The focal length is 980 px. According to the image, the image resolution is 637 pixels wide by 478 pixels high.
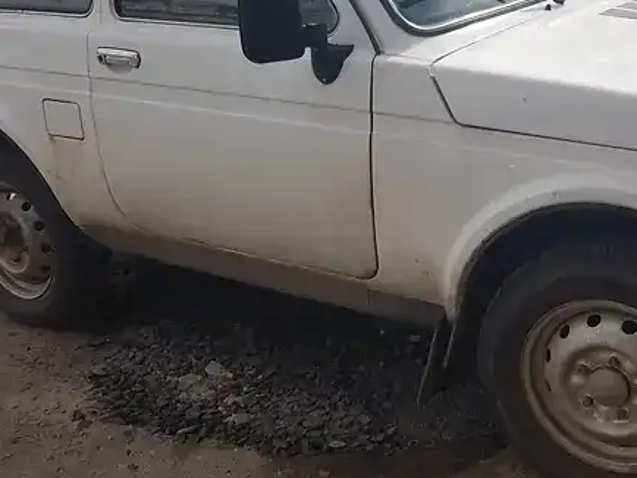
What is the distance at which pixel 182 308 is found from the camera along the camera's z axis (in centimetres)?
473

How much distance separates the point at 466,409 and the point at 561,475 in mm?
629

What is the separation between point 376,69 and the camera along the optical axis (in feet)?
9.90

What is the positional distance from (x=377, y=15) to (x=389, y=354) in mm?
1581

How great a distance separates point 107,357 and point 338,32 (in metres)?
2.00

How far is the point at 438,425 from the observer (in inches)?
142

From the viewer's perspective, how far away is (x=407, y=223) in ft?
10.2

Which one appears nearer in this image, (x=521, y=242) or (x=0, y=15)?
(x=521, y=242)

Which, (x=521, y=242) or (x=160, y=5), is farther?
(x=160, y=5)

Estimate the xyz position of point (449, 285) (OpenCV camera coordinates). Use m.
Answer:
(0.42, 0.15, 3.10)

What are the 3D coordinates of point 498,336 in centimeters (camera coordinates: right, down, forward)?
(57, 31, 305)

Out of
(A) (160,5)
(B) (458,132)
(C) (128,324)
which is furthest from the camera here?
(C) (128,324)

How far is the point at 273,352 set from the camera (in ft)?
13.9

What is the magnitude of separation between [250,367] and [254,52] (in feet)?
5.35

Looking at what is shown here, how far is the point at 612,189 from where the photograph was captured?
2.64m

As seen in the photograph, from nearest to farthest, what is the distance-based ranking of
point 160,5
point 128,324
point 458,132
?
point 458,132
point 160,5
point 128,324

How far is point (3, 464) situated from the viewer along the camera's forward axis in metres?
3.73

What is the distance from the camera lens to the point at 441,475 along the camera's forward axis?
11.0ft

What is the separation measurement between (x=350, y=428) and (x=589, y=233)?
1.27m

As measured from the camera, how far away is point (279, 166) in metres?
3.35

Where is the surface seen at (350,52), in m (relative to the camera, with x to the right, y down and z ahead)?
(0.10, -0.59, 3.06)

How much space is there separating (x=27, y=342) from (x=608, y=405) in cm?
278
